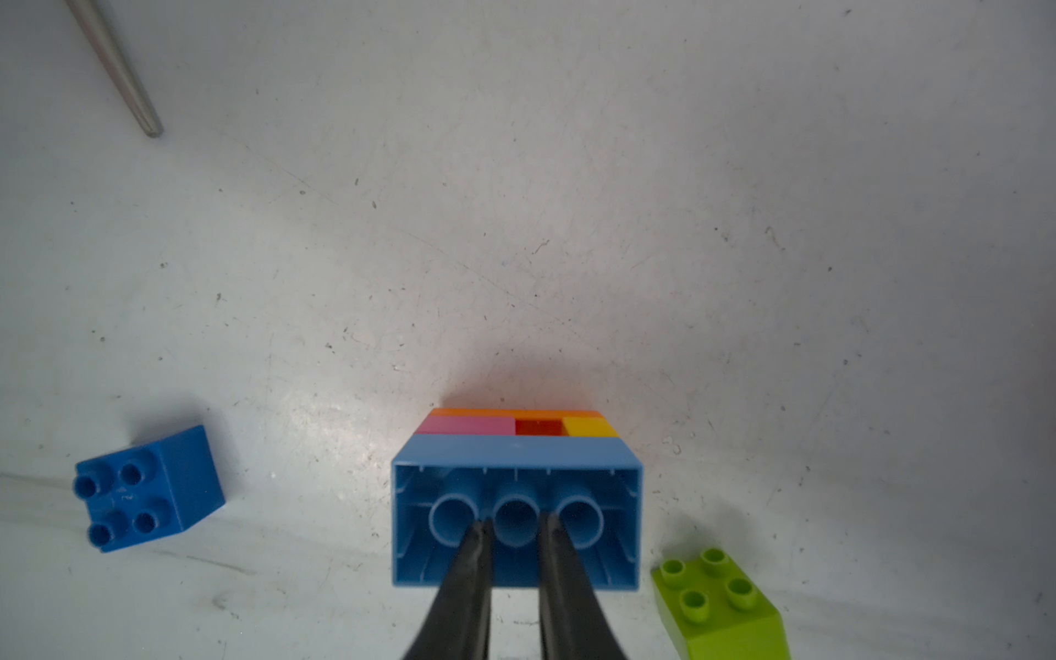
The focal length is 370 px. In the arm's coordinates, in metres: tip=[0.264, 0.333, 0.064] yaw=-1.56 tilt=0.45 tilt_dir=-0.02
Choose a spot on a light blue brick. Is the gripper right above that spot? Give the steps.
Light blue brick: pixel (517, 451)
Spot straight below the gripper: (516, 538)
Error right in the image ≈ 0.000 m
Error up in the image ≈ 0.018 m
Image right, in the arm's axes = (cos(yaw), sin(yaw)) = (cos(-1.56), sin(-1.56)) = (0.011, -1.000)
Image up, in the arm's axes = (-sin(yaw), cos(yaw)) = (1.000, 0.011)
Move = error right × image right + error up × image up = 0.000 × (0.011, -1.000) + 0.018 × (1.000, 0.011) = (0.018, 0.000) m
Target = tip + move = (0.264, 0.333) + (0.018, 0.000) = (0.282, 0.333) m
Length of the move = √(0.018² + 0.000²) = 0.018 m
Lined up (within 0.02 m)? 0.018 < 0.02, so yes
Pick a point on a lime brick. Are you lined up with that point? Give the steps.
Lime brick: pixel (719, 605)
Spot straight below the gripper: (516, 538)
Error right in the image ≈ 0.071 m
Error up in the image ≈ -0.037 m
Image right, in the arm's axes = (cos(yaw), sin(yaw)) = (cos(-1.56), sin(-1.56)) = (0.011, -1.000)
Image up, in the arm's axes = (-sin(yaw), cos(yaw)) = (1.000, 0.011)
Move = error right × image right + error up × image up = 0.071 × (0.011, -1.000) + (-0.037) × (1.000, 0.011) = (-0.036, -0.071) m
Target = tip + move = (0.264, 0.333) + (-0.036, -0.071) = (0.228, 0.262) m
Length of the move = √((-0.036)² + (-0.071)²) = 0.080 m
Lined up (within 0.02 m)? 0.080 ≥ 0.02, so no
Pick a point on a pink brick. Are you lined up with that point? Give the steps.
Pink brick: pixel (465, 425)
Spot straight below the gripper: (516, 538)
Error right in the image ≈ -0.017 m
Error up in the image ≈ 0.020 m
Image right, in the arm's axes = (cos(yaw), sin(yaw)) = (cos(-1.56), sin(-1.56)) = (0.011, -1.000)
Image up, in the arm's axes = (-sin(yaw), cos(yaw)) = (1.000, 0.011)
Move = error right × image right + error up × image up = -0.017 × (0.011, -1.000) + 0.020 × (1.000, 0.011) = (0.020, 0.017) m
Target = tip + move = (0.264, 0.333) + (0.020, 0.017) = (0.284, 0.350) m
Length of the move = √(0.020² + 0.017²) = 0.026 m
Lined up (within 0.02 m)? 0.026 ≥ 0.02, so no
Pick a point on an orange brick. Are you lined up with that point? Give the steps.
Orange brick: pixel (515, 413)
Spot straight below the gripper: (516, 538)
Error right in the image ≈ 0.000 m
Error up in the image ≈ 0.021 m
Image right, in the arm's axes = (cos(yaw), sin(yaw)) = (cos(-1.56), sin(-1.56)) = (0.011, -1.000)
Image up, in the arm's axes = (-sin(yaw), cos(yaw)) = (1.000, 0.011)
Move = error right × image right + error up × image up = 0.000 × (0.011, -1.000) + 0.021 × (1.000, 0.011) = (0.021, 0.000) m
Target = tip + move = (0.264, 0.333) + (0.021, 0.000) = (0.285, 0.333) m
Length of the move = √(0.021² + 0.000²) = 0.021 m
Lined up (within 0.02 m)? 0.021 ≥ 0.02, so no
